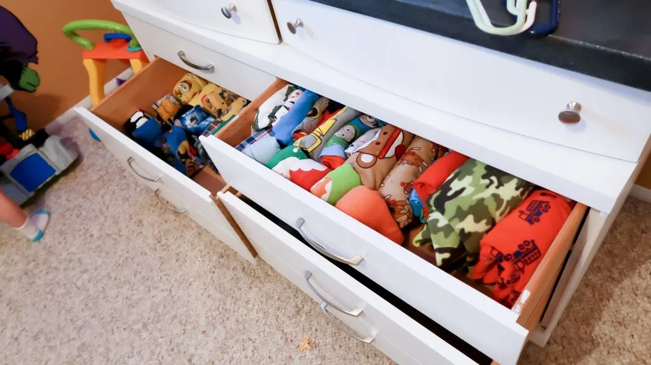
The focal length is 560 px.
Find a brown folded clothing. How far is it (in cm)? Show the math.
Position in the image: (379, 155)
Edges: (360, 178), (402, 131)
Size in the image = √((402 − 360)² + (178 − 131)²) = 63 px
Real size ≈ 14.6 cm
Distance = focal length × real size / size in the image = 560 × 14.6 / 63 = 129.8 cm
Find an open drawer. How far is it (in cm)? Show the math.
Position in the image: (391, 256)
Edges: (201, 139), (535, 324)
Size in the image = √((535 − 201)² + (324 − 139)²) = 382 px
Real size ≈ 74.7 cm
Distance = focal length × real size / size in the image = 560 × 74.7 / 382 = 109.5 cm
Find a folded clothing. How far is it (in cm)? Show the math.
Position in the image: (468, 212)
Edges: (431, 262), (503, 171)
Size in the image = √((503 − 431)² + (262 − 171)²) = 116 px
Real size ≈ 22.8 cm
Distance = focal length × real size / size in the image = 560 × 22.8 / 116 = 110.1 cm
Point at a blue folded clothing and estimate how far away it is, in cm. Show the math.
Position in the image: (294, 117)
Edges: (278, 142), (313, 92)
Size in the image = √((313 − 278)² + (142 − 92)²) = 61 px
Real size ≈ 15.1 cm
Distance = focal length × real size / size in the image = 560 × 15.1 / 61 = 138.6 cm
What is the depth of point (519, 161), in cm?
101.5
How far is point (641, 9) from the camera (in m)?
0.873
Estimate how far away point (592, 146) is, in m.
0.975
